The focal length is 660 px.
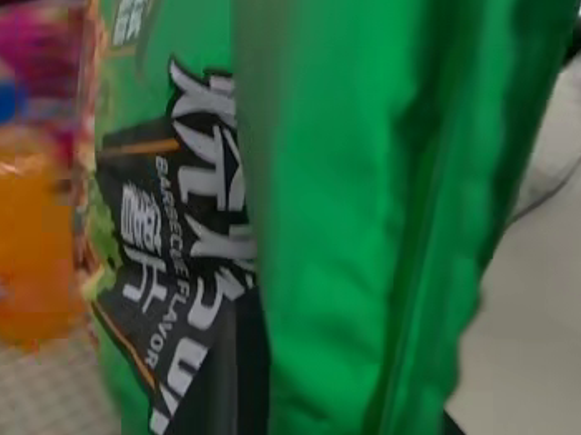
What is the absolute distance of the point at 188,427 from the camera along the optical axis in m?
0.07

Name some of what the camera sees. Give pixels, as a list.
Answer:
- bag [362,148]

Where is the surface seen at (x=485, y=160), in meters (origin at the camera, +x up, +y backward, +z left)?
(0.005, -0.055, -0.016)

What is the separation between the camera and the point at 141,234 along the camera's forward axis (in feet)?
0.41

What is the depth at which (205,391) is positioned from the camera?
72 mm

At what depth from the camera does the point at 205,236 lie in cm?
11.0

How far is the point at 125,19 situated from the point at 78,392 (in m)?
0.28

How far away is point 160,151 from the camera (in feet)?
0.37

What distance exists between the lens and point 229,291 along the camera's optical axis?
0.11 metres

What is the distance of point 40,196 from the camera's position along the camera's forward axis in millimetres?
333

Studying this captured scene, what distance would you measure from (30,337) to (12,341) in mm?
12

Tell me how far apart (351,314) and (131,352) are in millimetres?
81

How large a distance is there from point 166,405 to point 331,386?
68 millimetres

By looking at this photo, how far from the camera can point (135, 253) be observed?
0.415ft

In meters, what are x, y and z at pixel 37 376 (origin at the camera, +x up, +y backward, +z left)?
(-0.091, -0.361, 0.145)
